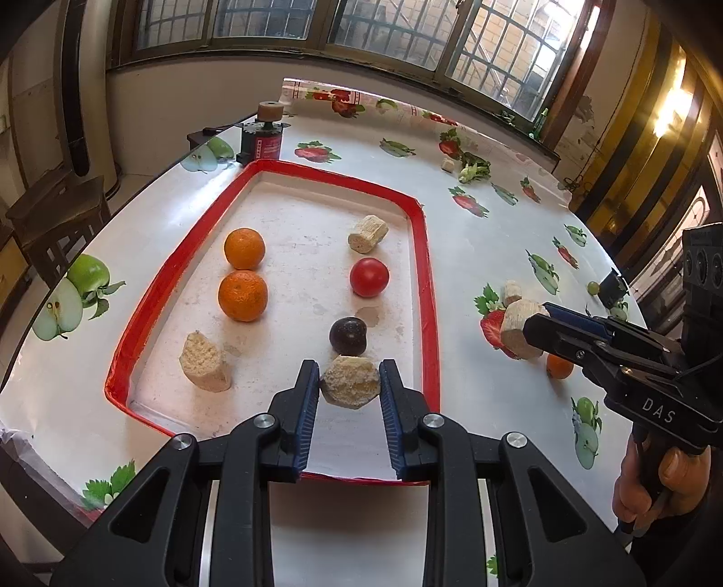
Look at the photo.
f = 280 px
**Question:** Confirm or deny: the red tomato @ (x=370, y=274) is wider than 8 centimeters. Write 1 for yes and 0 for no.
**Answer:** 0

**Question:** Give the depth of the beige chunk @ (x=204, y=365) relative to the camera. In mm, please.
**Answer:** I'd estimate 138 millimeters.

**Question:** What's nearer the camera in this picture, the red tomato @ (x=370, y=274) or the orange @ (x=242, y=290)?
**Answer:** The orange is the nearer one.

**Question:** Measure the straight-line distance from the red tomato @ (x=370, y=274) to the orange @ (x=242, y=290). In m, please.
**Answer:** roughly 0.100 meters

